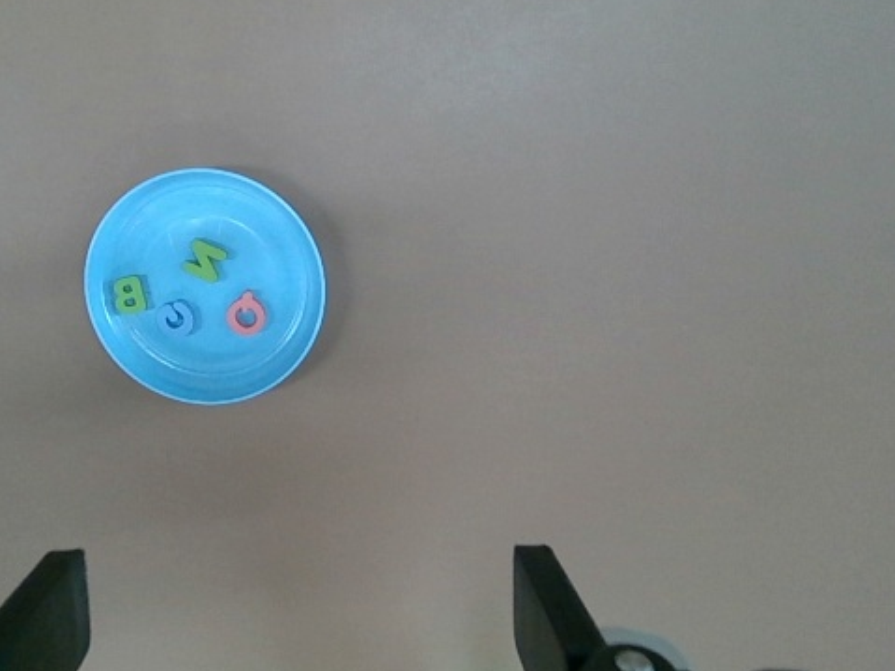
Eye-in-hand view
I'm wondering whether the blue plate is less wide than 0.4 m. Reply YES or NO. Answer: YES
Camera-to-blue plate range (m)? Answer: Somewhere near 0.623 m.
